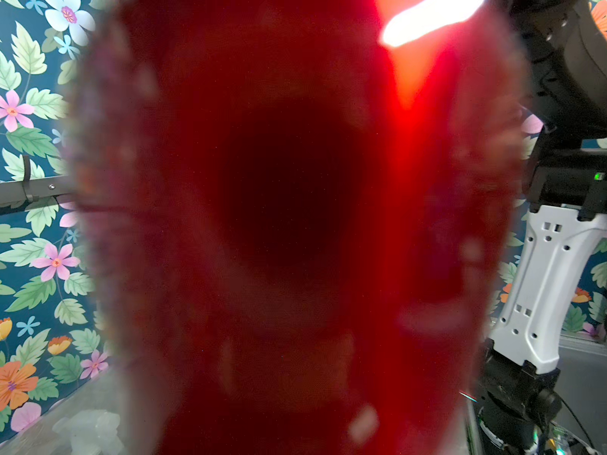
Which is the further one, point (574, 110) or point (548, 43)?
point (574, 110)

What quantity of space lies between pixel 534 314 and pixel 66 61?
849mm

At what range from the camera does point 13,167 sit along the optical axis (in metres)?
0.41

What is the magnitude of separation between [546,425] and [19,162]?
2.839 ft

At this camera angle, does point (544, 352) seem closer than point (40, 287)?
Yes

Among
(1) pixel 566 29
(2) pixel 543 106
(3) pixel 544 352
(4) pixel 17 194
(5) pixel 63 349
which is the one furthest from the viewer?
(5) pixel 63 349

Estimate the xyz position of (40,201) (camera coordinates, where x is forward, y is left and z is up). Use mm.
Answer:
(457, 503, 46)

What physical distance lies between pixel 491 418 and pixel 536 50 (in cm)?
44.3

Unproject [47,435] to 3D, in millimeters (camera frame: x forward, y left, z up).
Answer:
(409, 441, -337)

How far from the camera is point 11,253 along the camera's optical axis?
0.43m

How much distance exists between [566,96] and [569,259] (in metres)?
0.18

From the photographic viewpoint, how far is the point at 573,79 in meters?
0.22

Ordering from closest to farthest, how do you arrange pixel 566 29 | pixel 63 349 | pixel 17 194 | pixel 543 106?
1. pixel 566 29
2. pixel 543 106
3. pixel 17 194
4. pixel 63 349

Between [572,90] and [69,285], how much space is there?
0.81 m

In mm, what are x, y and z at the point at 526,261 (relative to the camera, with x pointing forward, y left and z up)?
(337, -282, -40)

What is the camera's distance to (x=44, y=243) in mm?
467

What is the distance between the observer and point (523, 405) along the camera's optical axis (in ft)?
1.07

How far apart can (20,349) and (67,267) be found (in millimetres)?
154

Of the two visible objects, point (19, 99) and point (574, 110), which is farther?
point (19, 99)

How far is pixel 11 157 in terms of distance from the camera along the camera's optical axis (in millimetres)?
411

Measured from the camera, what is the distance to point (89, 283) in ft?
1.55

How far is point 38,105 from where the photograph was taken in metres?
0.44

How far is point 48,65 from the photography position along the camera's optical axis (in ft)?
1.45
